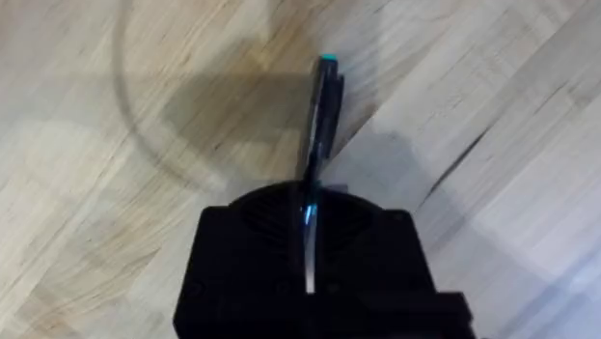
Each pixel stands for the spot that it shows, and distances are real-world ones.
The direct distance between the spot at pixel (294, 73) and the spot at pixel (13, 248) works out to 8.0 inches.
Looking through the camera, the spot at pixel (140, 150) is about 7.9 inches away.
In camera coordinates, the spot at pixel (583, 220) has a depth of 8.7 inches.
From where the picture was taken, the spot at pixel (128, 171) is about 8.1 inches away.
